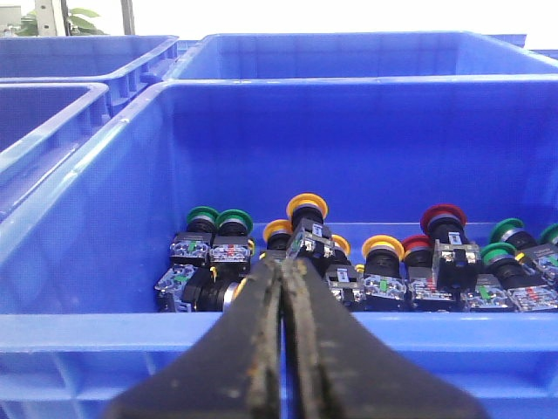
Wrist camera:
1. If the yellow button @ column 307, row 207 tows the red button @ column 444, row 219 behind it, which way is the pair heading in the image, right or left?
A: right
B: left
B
2. Which side of the yellow button @ column 307, row 207, right or left as the camera sees it, would you poke so that it slides farther from the red button @ column 444, row 219?
A: right
B: left
A
